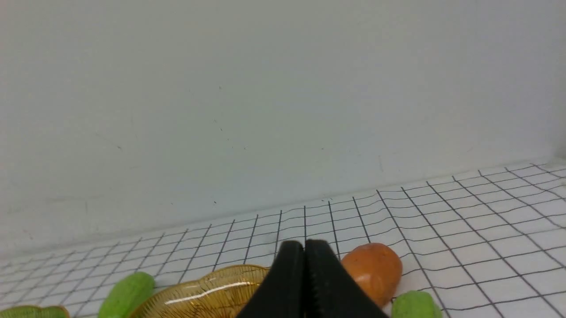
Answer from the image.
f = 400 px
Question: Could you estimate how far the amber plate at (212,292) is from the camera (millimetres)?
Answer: 500 millimetres.

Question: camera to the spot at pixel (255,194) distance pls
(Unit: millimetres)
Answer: 821 millimetres.

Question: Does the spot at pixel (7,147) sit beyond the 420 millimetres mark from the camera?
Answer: Yes.

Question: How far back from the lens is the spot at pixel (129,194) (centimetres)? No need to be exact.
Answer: 82 centimetres.

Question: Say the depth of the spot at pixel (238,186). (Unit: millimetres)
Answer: 814 millimetres.

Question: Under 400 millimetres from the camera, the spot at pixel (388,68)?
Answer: No.

